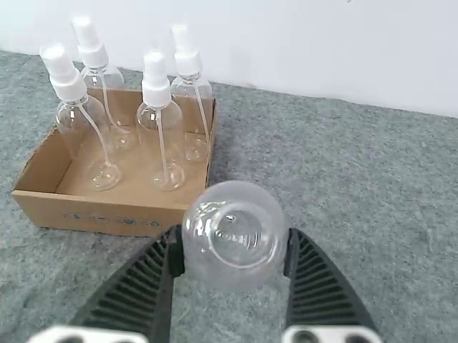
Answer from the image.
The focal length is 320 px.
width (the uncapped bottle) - 41 mm
